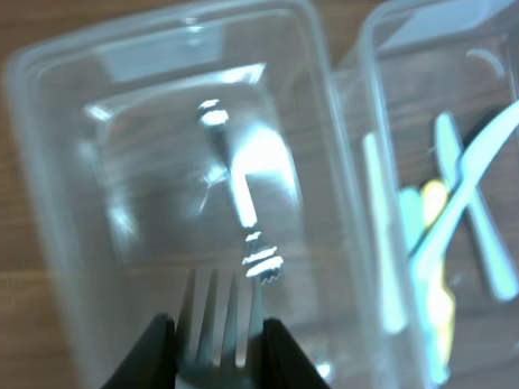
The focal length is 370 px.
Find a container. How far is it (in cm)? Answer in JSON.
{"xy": [146, 218], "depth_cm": 31.6}
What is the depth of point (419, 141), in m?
0.320
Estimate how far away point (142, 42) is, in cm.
21.8
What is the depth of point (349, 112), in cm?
31.6
